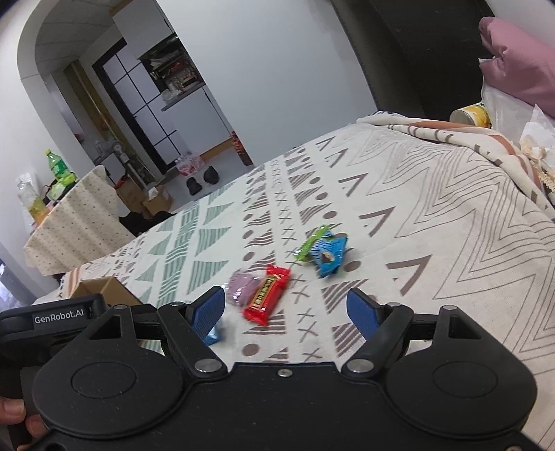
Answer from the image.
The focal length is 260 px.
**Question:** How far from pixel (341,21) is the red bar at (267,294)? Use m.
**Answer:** around 0.559 m

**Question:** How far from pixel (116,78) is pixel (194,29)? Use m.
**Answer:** around 2.309 m

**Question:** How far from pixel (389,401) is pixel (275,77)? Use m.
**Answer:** around 1.463 m

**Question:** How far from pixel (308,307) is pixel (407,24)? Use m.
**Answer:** around 0.520 m

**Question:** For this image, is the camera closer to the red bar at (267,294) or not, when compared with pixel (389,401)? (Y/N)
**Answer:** N

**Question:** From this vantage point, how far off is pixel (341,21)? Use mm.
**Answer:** around 421 mm

